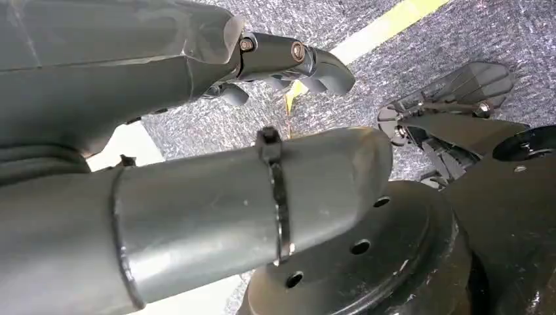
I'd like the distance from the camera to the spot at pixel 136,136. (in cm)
111.6 centimetres
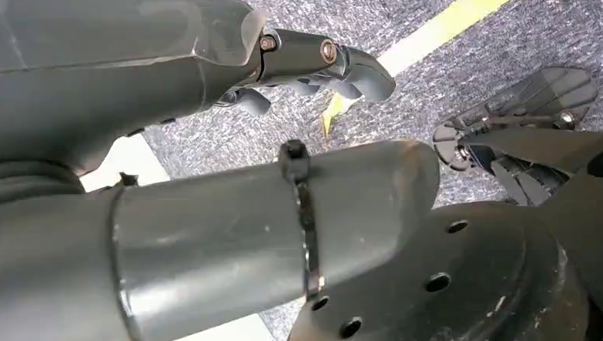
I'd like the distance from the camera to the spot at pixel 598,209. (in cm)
16.7 centimetres
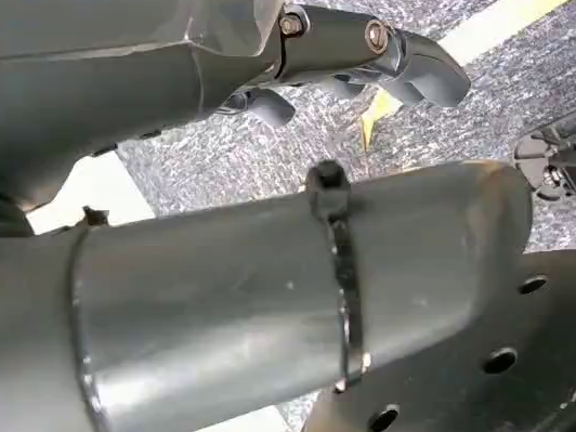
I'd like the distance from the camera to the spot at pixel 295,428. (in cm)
111.6 centimetres
